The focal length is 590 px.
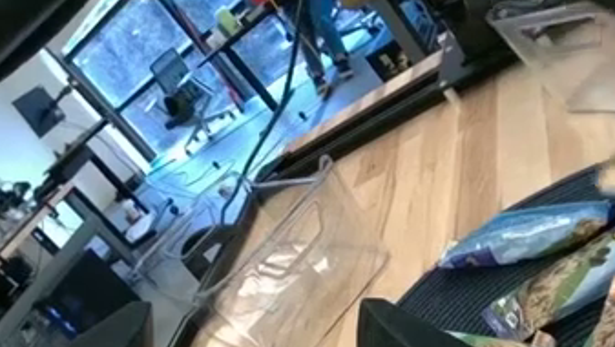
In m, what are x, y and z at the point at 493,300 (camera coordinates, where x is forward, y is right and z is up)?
(0.418, 0.123, -0.087)

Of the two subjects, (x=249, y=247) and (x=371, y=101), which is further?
(x=371, y=101)

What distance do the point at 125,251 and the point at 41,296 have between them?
0.834m

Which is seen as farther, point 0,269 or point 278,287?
point 0,269

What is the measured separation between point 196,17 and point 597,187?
14.911ft

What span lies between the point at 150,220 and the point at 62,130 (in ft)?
3.336

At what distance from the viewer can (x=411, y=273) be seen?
50.8 centimetres

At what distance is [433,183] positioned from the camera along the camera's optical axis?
2.000ft

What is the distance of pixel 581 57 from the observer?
0.504 metres

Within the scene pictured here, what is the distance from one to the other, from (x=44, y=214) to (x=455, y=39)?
3234 mm

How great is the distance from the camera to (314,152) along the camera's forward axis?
0.879 metres

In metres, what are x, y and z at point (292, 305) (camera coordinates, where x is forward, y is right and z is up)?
(0.517, -0.014, -0.116)

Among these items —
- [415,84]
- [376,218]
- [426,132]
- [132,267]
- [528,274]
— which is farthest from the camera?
[132,267]

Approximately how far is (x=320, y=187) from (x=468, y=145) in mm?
195

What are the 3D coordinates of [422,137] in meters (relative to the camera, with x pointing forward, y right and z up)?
(0.720, 0.128, 0.039)

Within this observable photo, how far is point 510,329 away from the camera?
1.214 feet

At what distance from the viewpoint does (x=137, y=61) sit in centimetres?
482.3

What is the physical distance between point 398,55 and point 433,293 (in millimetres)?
2359

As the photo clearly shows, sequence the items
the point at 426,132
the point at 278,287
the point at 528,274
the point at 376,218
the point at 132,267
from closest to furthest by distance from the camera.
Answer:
1. the point at 528,274
2. the point at 278,287
3. the point at 376,218
4. the point at 426,132
5. the point at 132,267

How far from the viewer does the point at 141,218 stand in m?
4.177

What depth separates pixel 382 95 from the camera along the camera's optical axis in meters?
0.902

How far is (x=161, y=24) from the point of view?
15.513 ft

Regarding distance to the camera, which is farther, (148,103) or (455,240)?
(148,103)
